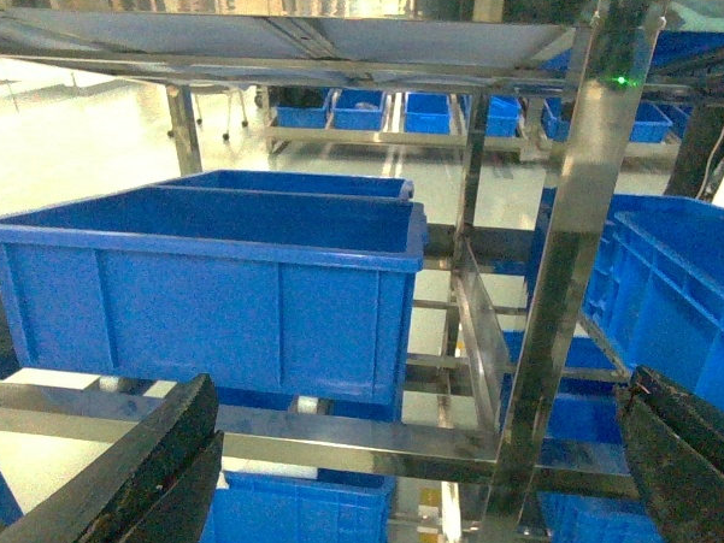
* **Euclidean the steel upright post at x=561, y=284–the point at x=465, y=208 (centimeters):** 76
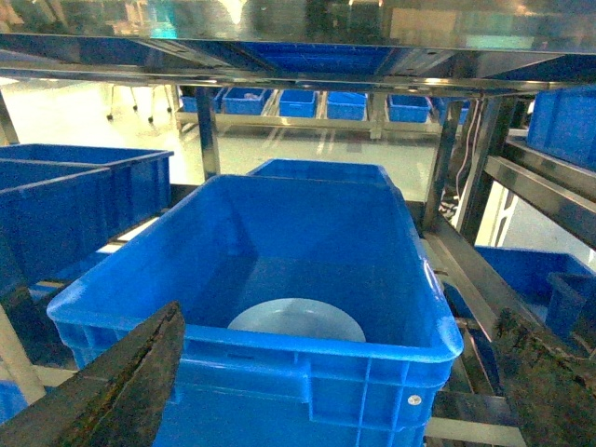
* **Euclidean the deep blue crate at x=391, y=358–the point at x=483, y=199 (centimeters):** 80
